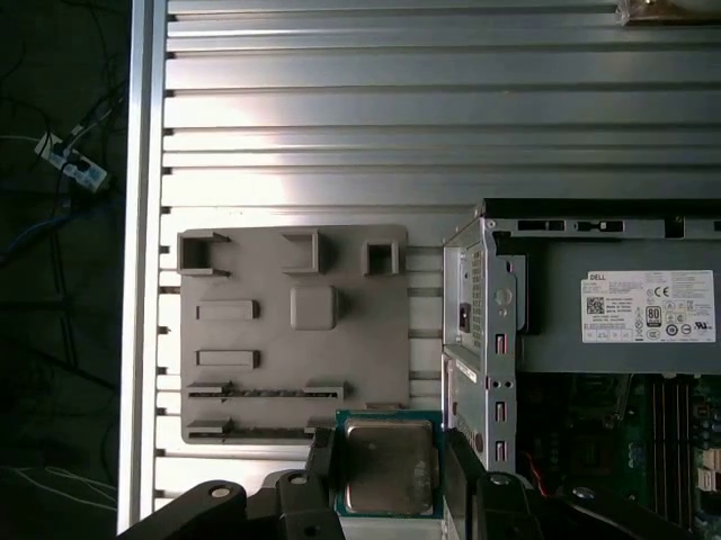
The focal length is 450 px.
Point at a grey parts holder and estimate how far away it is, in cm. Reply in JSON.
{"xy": [317, 300], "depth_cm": 28.4}
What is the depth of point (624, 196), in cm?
42.1
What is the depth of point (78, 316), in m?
1.282
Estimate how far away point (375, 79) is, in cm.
43.9
